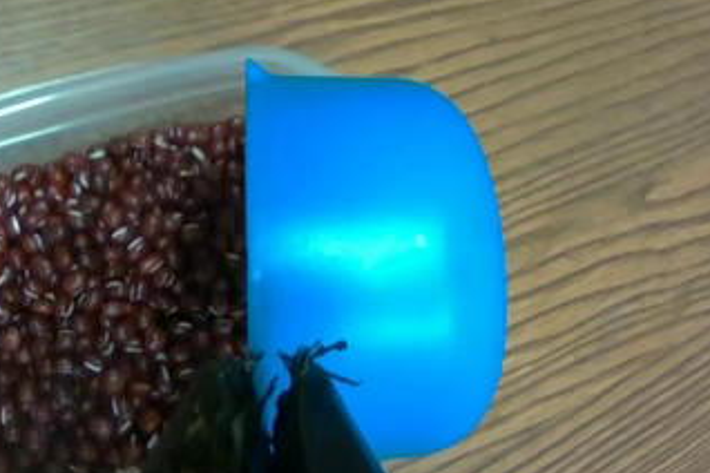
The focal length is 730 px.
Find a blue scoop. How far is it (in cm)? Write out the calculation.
Position in the image: (373, 217)
Opposite edges: (248, 259), (503, 259)
Apparent size = 503 - 248 = 255 px
True size ≈ 4.2 cm
Depth = focal length · true size / apparent size = 730 · 4.2 / 255 = 12.0 cm
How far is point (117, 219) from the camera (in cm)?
20.8
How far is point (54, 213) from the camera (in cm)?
20.3
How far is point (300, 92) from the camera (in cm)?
13.3
